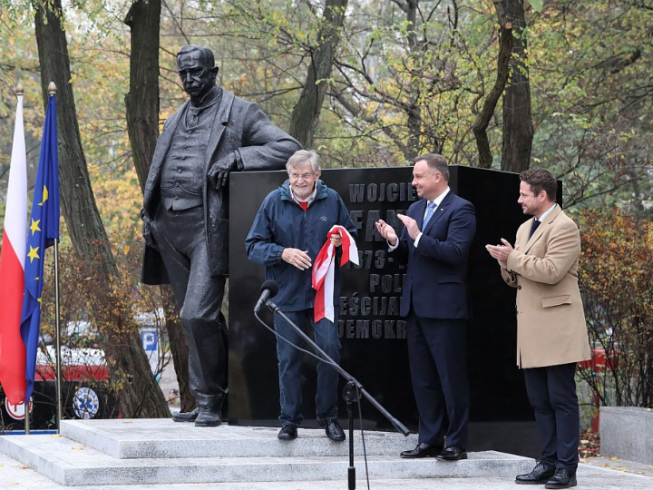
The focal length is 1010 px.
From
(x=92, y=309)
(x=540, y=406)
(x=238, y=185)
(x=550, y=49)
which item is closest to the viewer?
(x=540, y=406)

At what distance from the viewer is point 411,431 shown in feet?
27.4

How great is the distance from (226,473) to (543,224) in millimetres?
2848

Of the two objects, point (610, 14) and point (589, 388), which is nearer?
point (589, 388)

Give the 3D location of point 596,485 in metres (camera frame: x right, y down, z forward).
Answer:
(2.00, 1.78, 7.48)

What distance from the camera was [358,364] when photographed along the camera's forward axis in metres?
8.46

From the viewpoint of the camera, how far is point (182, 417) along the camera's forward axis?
893cm

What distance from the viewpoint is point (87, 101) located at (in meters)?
25.5

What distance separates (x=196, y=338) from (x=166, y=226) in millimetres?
1021

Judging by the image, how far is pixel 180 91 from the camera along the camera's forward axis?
25891 mm

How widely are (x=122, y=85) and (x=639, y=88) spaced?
38.1 feet

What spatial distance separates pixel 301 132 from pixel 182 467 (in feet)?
32.4

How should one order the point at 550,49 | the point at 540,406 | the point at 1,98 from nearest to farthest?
the point at 540,406, the point at 550,49, the point at 1,98

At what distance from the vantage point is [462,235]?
732 centimetres

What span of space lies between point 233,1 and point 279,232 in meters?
10.0

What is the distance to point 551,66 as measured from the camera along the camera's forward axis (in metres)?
18.7

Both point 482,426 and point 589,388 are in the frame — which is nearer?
point 482,426

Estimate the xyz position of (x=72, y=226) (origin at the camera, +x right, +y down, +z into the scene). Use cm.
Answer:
(-338, -25, 1345)

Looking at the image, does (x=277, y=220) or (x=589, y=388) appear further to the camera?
(x=589, y=388)

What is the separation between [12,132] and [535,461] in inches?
1033

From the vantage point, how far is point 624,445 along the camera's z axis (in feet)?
35.8

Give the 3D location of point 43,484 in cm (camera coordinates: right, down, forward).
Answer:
(-196, 165, 700)

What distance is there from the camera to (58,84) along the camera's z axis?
1349 cm
